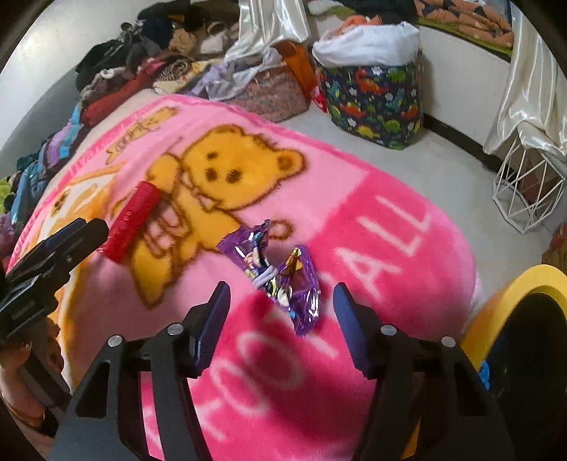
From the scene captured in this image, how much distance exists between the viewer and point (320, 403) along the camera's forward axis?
99 millimetres

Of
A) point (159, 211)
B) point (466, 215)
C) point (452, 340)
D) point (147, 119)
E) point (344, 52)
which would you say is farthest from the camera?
point (466, 215)

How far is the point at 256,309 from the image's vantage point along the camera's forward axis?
137mm

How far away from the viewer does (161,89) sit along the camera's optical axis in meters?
1.007

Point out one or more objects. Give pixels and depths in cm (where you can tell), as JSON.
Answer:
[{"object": "red tube", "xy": [133, 220], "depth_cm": 17.8}, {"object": "crumpled purple wrapper", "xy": [280, 275], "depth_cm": 12.8}, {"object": "yellow-rimmed black bin", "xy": [525, 319]}]

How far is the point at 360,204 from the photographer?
0.539ft

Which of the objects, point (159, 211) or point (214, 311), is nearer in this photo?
point (214, 311)

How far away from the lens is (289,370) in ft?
0.369

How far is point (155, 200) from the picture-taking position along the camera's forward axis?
0.201m

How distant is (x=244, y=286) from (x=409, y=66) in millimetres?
963

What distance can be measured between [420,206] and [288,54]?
1.372 m

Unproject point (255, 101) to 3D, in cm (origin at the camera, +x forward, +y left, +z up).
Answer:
(102.0, 14.6, 70.6)

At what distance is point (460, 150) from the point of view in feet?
2.787

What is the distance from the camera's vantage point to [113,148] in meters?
0.381

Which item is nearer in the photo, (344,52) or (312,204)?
(312,204)

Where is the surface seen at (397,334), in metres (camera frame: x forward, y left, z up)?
(0.070, -0.046, -0.040)

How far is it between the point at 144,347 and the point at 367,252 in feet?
0.468

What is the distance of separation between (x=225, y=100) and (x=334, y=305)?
1223 millimetres
